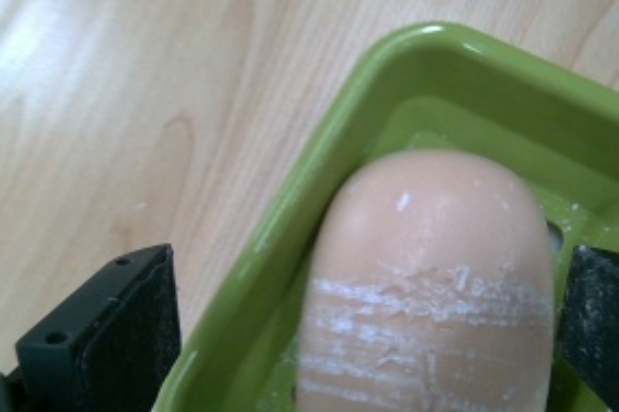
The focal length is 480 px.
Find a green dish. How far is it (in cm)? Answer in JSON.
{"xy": [295, 220], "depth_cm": 12.0}
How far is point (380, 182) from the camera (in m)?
0.098
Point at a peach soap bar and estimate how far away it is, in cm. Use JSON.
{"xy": [426, 338], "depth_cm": 8.8}
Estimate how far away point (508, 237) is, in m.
0.090
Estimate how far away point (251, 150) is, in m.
0.156
